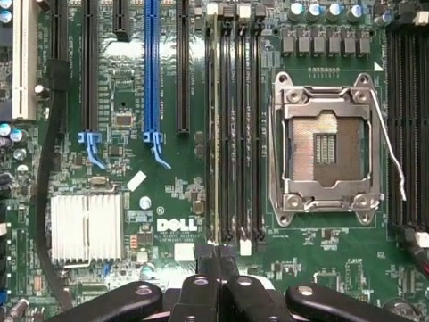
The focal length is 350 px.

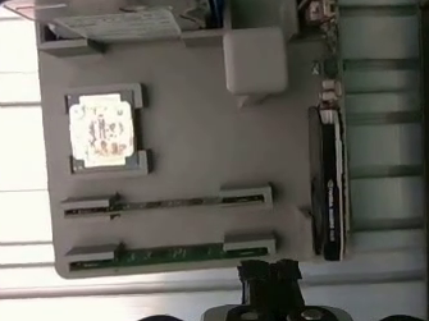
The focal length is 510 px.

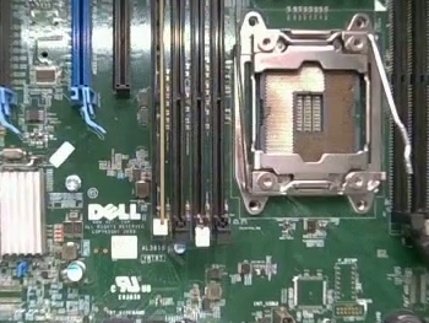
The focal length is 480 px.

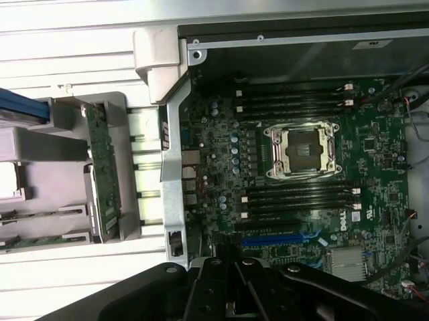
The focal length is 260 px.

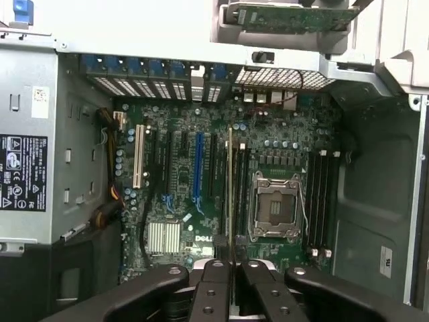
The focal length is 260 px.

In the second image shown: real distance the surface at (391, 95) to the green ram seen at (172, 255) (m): 0.196
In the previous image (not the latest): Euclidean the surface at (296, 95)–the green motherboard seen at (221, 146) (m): 0.121
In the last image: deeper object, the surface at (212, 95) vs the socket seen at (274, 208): socket seen at (274, 208)
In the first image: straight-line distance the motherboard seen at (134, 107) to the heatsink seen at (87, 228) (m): 0.085
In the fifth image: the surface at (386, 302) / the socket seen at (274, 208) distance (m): 0.304
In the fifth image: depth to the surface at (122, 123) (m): 0.347
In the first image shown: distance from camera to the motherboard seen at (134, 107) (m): 0.230
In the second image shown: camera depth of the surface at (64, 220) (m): 0.373
